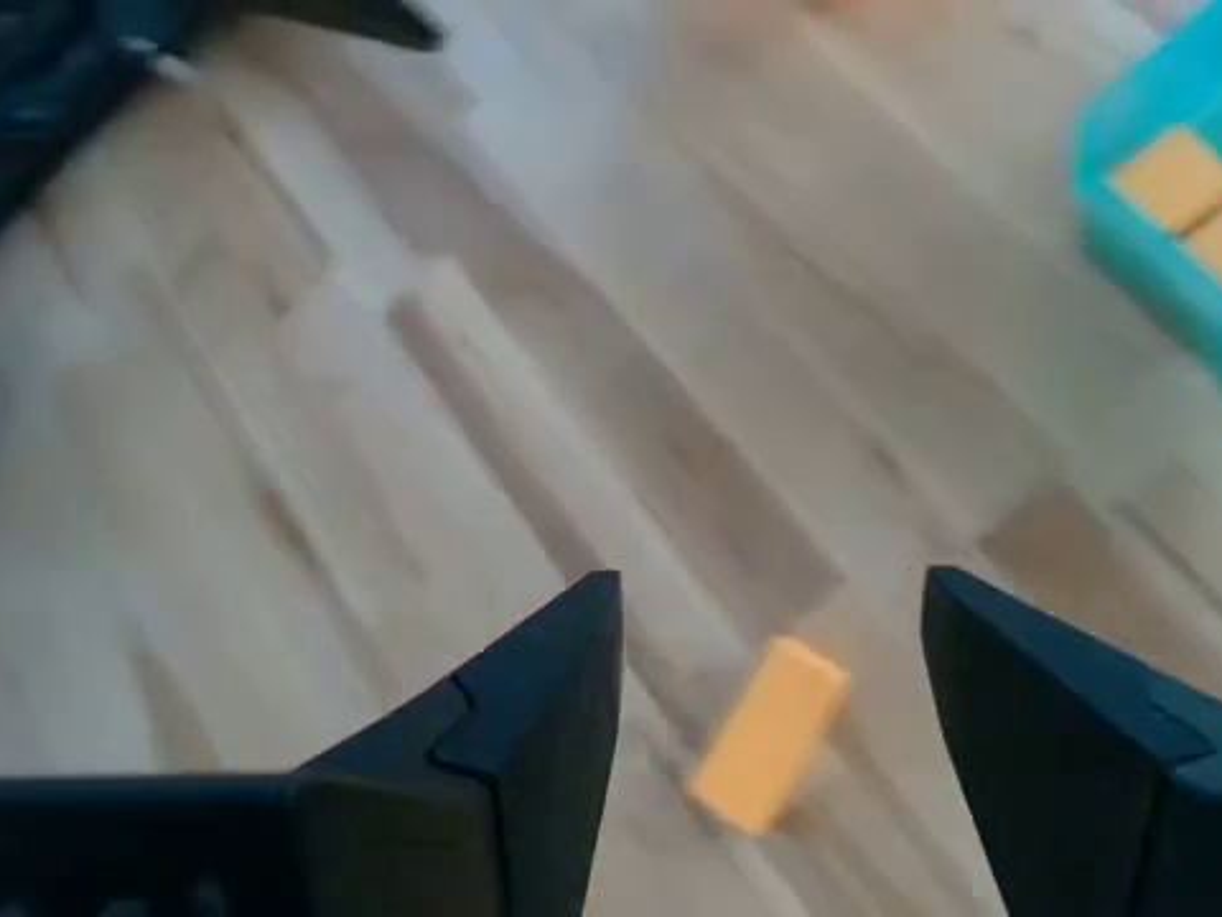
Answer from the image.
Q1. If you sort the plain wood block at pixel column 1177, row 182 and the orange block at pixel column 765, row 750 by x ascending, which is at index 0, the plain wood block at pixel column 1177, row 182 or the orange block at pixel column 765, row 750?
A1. the orange block

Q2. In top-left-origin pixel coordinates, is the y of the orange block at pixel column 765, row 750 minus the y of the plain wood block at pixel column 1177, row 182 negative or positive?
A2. positive

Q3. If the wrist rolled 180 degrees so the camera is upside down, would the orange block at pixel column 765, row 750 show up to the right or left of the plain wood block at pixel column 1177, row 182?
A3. right

